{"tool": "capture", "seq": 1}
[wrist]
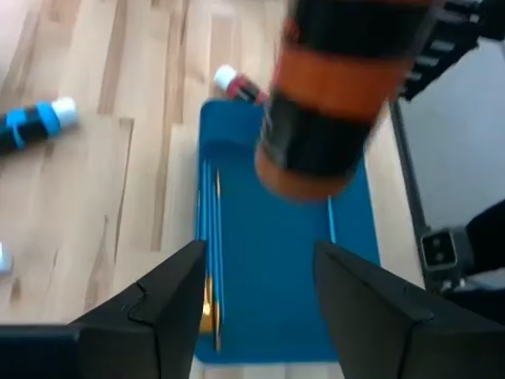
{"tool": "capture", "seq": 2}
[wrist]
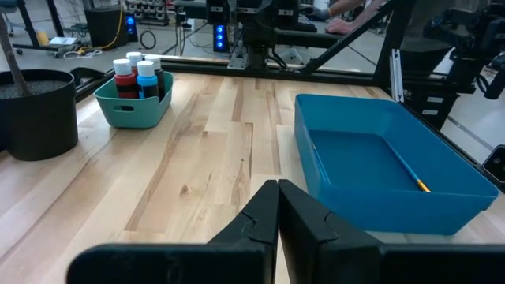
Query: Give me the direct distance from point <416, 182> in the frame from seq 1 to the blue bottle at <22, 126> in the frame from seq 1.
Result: 48.5 cm
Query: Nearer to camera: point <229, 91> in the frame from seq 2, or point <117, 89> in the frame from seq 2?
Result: point <117, 89> in the frame from seq 2
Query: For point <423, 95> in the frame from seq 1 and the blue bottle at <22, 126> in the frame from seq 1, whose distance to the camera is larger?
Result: point <423, 95> in the frame from seq 1
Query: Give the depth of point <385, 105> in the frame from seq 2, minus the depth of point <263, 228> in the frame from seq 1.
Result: 6.9 cm
